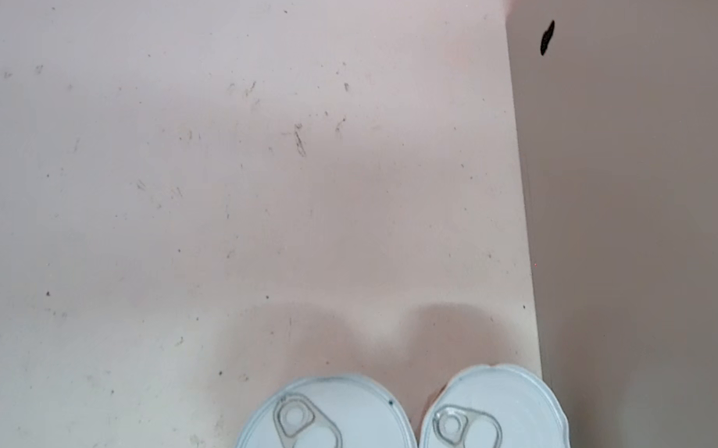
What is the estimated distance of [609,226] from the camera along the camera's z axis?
0.786 feet

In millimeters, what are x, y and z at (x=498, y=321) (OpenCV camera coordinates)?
(88, 58, 321)

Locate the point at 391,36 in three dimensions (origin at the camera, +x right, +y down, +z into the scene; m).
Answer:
(0.027, -0.129, 0.400)

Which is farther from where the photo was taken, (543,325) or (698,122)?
(543,325)

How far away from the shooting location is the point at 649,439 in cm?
19.7

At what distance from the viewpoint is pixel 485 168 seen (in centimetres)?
36.4

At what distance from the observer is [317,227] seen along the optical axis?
33.7 cm

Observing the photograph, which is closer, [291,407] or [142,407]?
[291,407]

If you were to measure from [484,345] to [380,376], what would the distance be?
6.5 cm

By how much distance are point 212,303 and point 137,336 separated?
36 mm

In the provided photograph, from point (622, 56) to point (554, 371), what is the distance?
17.1 cm

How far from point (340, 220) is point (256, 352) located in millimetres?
85

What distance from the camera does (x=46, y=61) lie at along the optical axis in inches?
14.39

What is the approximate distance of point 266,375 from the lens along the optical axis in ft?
0.990

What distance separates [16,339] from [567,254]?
10.82 inches

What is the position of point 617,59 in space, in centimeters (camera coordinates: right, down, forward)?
(12.7, -7.8, 24.0)

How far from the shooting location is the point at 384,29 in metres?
0.402

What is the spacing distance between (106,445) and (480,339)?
0.190 meters

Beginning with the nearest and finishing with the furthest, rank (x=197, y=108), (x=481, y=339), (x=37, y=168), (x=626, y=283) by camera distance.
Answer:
(x=626, y=283) < (x=481, y=339) < (x=37, y=168) < (x=197, y=108)

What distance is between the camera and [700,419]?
0.166 m

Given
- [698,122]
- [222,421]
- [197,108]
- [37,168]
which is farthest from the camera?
[197,108]

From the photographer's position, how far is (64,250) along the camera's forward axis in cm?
32.3

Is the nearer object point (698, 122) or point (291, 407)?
point (698, 122)
